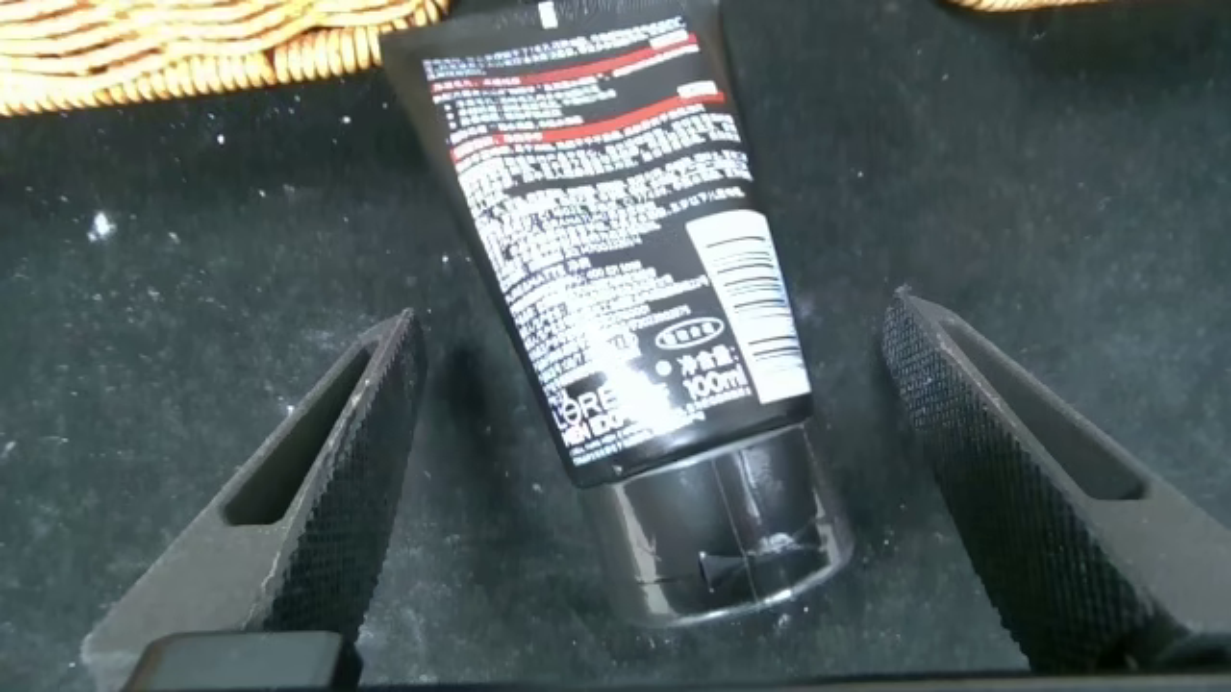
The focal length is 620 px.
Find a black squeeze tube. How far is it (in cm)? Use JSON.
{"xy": [616, 250], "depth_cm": 11.3}
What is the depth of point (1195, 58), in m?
0.163
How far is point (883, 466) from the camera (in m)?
0.151
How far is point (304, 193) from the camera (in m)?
0.138
